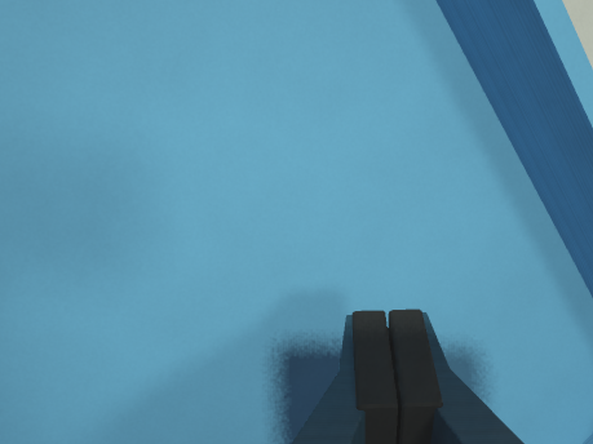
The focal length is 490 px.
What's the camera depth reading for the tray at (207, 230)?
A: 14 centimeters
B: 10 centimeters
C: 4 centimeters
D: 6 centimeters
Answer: A
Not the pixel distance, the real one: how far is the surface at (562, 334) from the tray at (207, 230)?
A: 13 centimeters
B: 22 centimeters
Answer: A
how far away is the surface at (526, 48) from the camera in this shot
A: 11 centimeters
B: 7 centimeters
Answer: A
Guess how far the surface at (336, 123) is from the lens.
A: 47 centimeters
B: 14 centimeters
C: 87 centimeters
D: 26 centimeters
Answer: B
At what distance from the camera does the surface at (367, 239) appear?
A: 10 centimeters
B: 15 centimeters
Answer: B
